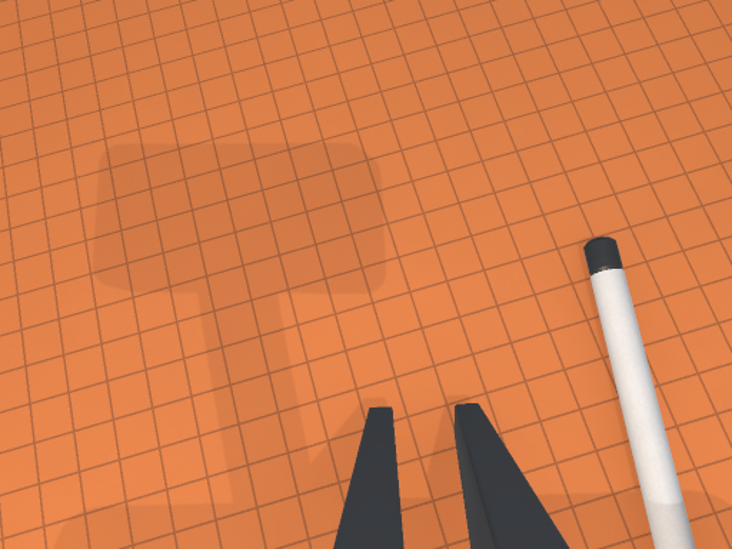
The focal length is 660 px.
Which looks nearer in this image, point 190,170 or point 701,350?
point 701,350

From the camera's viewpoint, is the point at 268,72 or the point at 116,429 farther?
the point at 268,72

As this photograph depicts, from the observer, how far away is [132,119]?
18.5 cm

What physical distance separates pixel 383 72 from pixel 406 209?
43 mm

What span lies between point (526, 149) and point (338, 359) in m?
0.075

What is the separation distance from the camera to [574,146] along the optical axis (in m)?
0.174

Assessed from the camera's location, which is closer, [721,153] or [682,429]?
[682,429]

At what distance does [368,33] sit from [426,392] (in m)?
0.104

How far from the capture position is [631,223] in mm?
167

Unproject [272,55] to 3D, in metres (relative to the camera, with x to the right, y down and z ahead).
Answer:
(-0.027, -0.063, 0.190)

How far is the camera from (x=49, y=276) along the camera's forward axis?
171 mm

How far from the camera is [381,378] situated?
0.517 ft

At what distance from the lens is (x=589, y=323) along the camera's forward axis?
0.159 m

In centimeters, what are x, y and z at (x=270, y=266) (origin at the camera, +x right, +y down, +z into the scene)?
(-2.4, -0.2, 16.8)

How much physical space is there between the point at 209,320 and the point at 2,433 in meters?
0.056

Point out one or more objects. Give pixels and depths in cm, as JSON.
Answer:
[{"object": "pen", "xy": [638, 398], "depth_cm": 14.5}]

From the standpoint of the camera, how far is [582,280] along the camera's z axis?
16.2cm

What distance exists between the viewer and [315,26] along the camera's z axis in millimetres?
192
